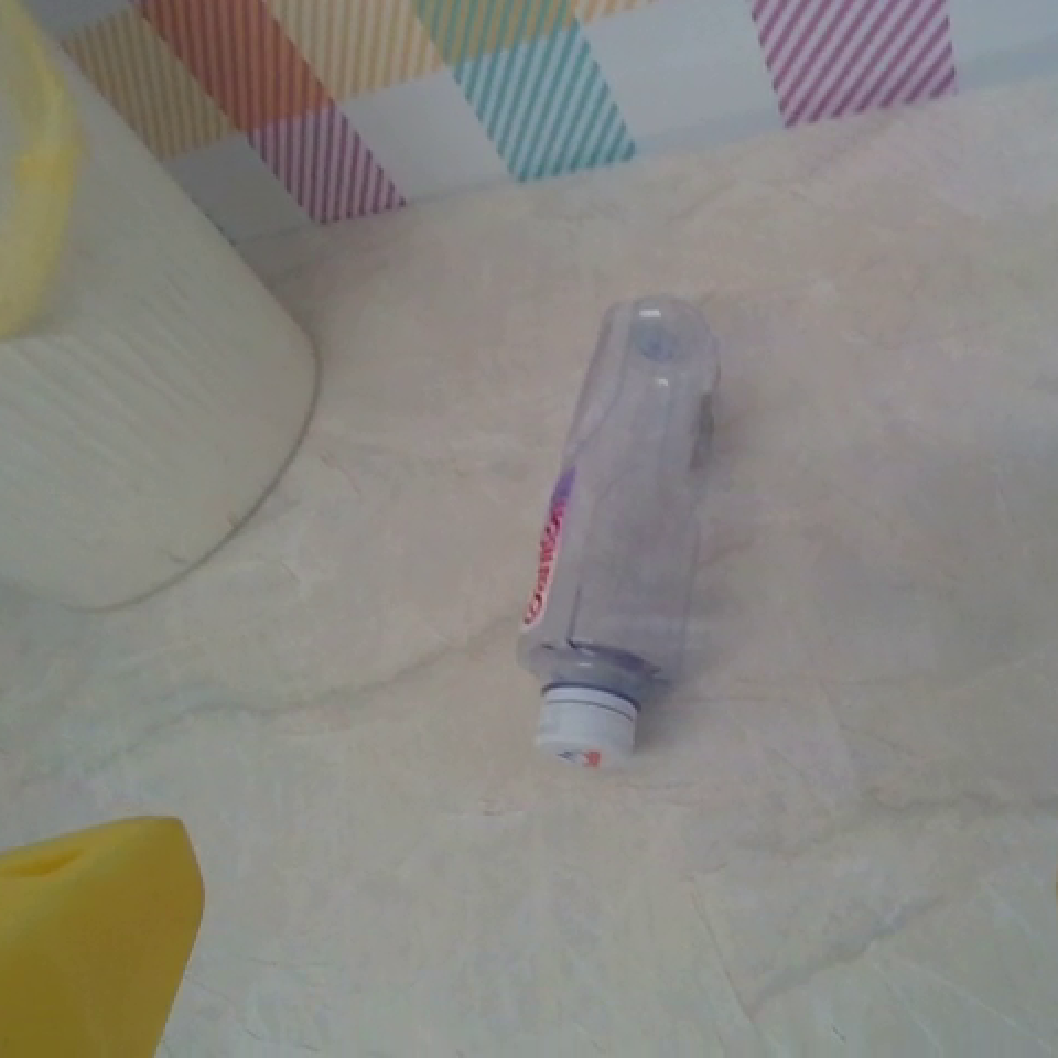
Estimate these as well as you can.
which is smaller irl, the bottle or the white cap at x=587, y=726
the white cap

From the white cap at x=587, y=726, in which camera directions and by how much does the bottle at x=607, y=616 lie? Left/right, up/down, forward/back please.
right 0.6cm, then up 3.4cm, then forward 0.3cm

